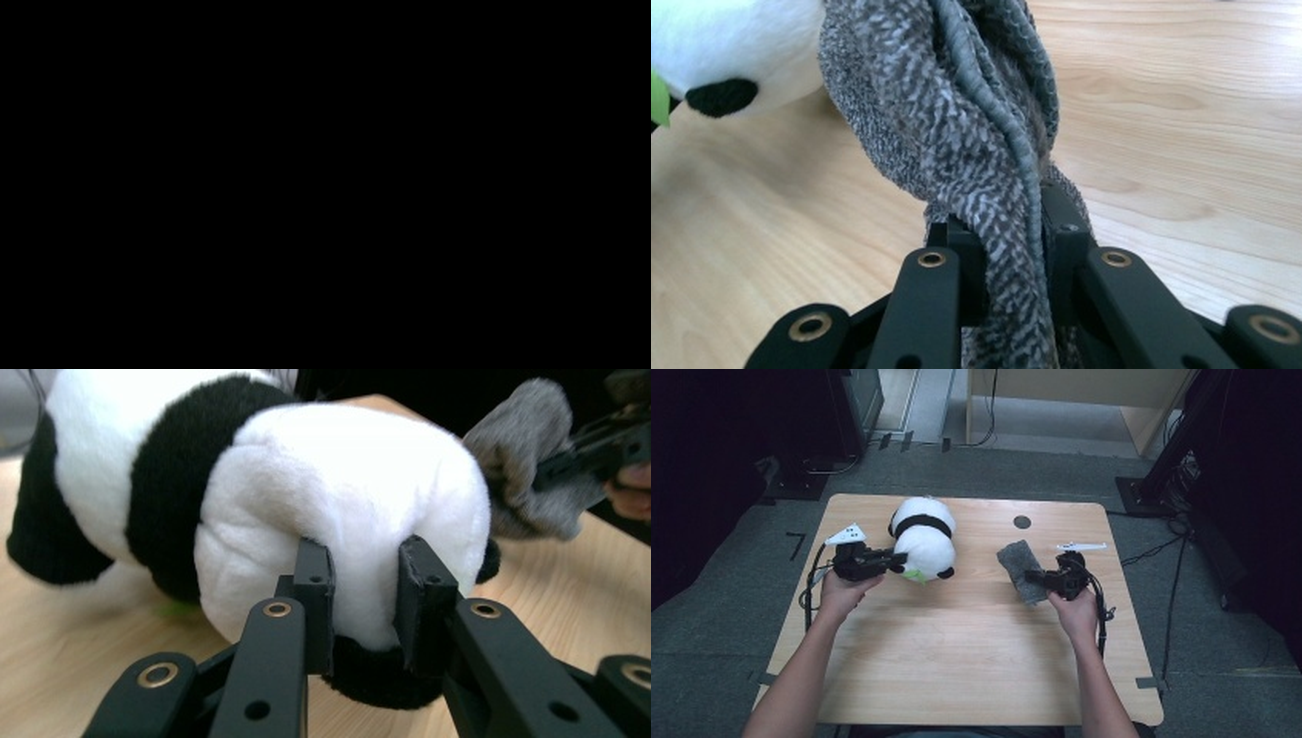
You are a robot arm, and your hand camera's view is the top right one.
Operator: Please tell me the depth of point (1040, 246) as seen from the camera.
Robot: 7.8 cm
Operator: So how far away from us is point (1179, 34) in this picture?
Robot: 21.2 cm
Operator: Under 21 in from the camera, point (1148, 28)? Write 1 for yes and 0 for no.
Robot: 1
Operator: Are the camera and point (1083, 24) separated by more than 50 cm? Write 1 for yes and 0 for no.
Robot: 0
